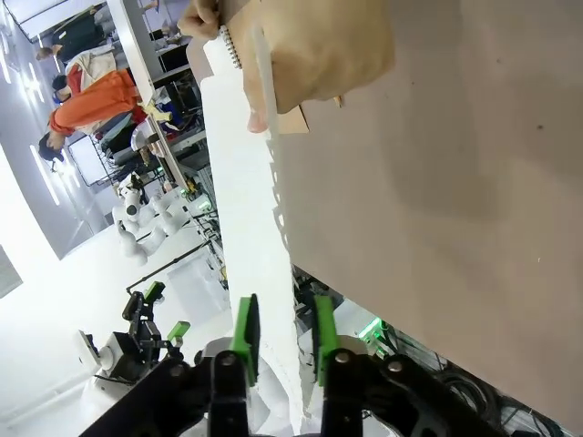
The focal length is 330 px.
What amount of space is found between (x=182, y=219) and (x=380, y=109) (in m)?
2.33

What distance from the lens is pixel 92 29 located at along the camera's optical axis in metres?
2.91

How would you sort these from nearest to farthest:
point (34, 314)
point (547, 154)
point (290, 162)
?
point (547, 154), point (290, 162), point (34, 314)

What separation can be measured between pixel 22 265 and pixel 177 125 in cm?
259.1

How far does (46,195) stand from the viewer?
3.57m

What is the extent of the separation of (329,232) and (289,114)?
0.21 metres

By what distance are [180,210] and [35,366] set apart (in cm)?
341.0

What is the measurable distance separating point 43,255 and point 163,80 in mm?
3018

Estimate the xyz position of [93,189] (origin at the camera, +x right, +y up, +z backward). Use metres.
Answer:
(-3.081, 0.548, -4.465)

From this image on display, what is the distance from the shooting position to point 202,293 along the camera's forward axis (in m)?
2.93

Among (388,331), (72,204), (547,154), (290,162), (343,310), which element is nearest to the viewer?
(547,154)

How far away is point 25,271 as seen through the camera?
3.08m

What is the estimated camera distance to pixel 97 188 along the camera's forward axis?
4.51 m

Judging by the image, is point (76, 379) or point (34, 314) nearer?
point (34, 314)

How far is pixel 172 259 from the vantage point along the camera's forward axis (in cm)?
287.2

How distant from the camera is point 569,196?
17.5 cm

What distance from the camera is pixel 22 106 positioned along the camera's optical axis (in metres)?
3.29

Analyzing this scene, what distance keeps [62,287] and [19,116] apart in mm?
2464

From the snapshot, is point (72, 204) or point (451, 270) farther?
point (72, 204)

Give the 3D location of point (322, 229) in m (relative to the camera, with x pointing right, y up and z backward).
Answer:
(0.051, -0.008, -0.578)

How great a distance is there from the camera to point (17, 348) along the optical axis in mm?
3059

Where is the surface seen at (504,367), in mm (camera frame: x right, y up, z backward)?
(252, -170, -313)

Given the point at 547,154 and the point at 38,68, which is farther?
the point at 38,68
